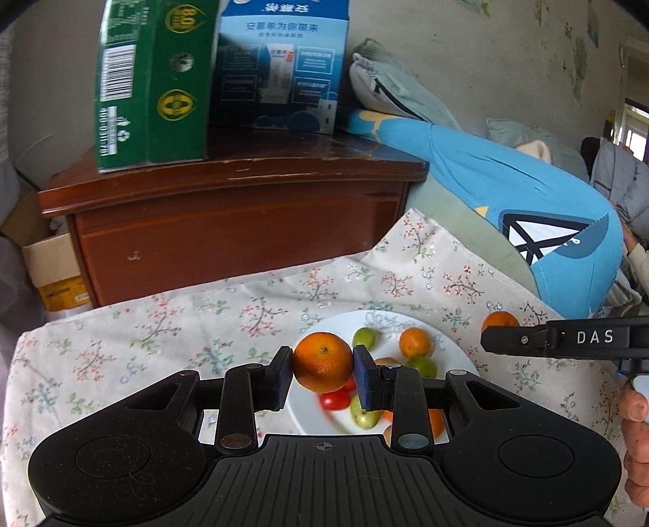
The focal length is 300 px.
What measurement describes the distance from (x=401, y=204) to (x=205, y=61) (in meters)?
0.341

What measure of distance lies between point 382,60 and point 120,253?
2.079 ft

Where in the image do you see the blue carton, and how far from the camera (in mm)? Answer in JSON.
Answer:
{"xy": [280, 65], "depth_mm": 433}

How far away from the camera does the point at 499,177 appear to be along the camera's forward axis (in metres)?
0.312

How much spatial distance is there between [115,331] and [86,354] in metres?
0.047

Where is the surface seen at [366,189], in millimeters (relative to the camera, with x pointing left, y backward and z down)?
(-55, -395, -123)

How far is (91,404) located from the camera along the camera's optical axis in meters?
0.205

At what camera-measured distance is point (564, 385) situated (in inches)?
10.33

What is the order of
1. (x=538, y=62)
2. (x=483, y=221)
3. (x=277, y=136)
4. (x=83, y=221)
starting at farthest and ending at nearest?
(x=538, y=62)
(x=277, y=136)
(x=483, y=221)
(x=83, y=221)

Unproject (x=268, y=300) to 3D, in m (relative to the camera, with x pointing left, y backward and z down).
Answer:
(0.067, -0.351, 0.024)

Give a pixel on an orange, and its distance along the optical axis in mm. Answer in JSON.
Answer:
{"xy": [323, 362], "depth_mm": 137}

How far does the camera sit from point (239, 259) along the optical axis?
365 millimetres

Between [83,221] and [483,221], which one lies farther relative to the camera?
[483,221]

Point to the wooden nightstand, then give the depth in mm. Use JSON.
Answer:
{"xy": [243, 211], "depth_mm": 328}

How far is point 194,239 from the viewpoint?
316mm

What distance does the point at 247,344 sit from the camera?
0.307 meters

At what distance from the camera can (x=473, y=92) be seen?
2.703 feet

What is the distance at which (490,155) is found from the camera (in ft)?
1.029

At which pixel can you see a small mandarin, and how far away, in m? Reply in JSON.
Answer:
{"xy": [415, 343], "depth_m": 0.298}

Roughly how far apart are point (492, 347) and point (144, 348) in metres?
0.314

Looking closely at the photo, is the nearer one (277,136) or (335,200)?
(335,200)
